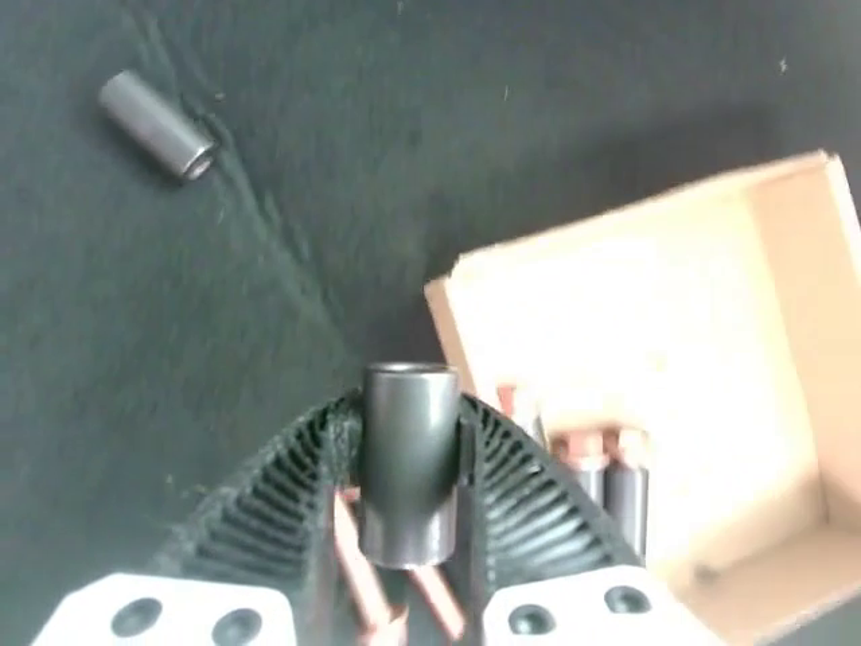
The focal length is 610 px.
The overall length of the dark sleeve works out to 4.1 centimeters.
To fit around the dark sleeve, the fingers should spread 2.0 centimeters.
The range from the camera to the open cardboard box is 27.7 centimeters.
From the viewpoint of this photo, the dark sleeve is 11.9 centimeters away.
